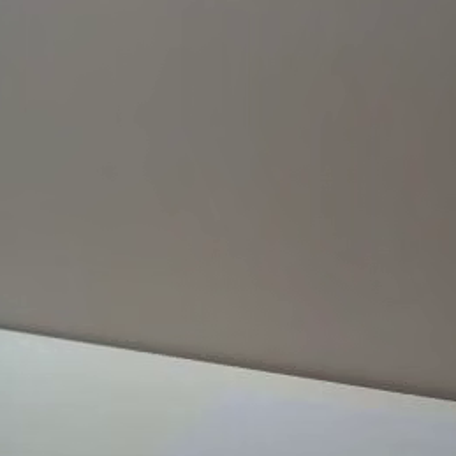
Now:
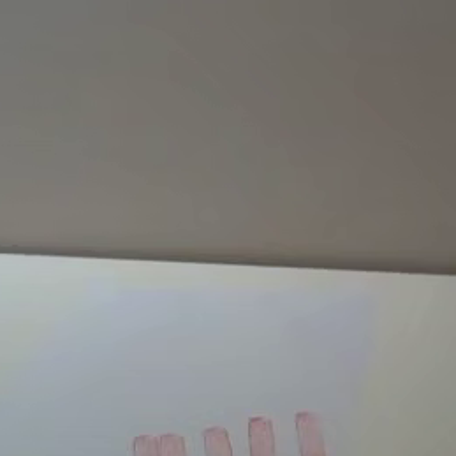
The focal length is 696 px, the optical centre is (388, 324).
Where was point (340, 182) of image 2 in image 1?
[450, 323]
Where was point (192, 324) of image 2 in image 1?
[310, 433]
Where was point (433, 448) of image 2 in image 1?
out of view
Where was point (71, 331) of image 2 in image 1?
[206, 427]
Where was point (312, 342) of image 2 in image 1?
out of view
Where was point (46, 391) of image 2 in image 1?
out of view
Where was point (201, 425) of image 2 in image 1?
out of view
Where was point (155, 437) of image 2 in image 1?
out of view
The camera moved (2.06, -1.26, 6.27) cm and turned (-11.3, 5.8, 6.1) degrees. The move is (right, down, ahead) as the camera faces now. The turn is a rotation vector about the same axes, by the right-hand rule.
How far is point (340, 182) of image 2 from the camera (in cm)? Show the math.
In image 1: (450, 323)
Lens distortion: small
Without the rotation = (450, 323) rotated by (11.3, -5.8, -6.1) degrees = (372, 181)
Parallax in x = 372 − 340 = 32 px
Pixels from centre = 372 − 388 = -16 px
Depth = (focal length × move right − pixels from centre × move ahead) ÷ parallax = (696 × 2.06 − (-16) × 6.27) ÷ 32 = (1433.76 − (-100.32)) ÷ 32 = 1534.08 ÷ 32 = 47.9 cm
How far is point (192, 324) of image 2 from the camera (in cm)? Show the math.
In image 1: (310, 433)
Lens distortion: small
Without the rotation = (310, 433) rotated by (11.3, -5.8, -6.1) degrees = (244, 307)
Parallax in x = 244 − 192 = 52 px
Pixels from centre = 244 − 388 = -144 px
Depth = (focal length × move right − pixels from centre × move ahead) ÷ parallax = (696 × 2.06 − (-144) × 6.27) ÷ 52 = (1433.76 − (-902.88)) ÷ 52 = 2336.64 ÷ 52 = 44.9 cm
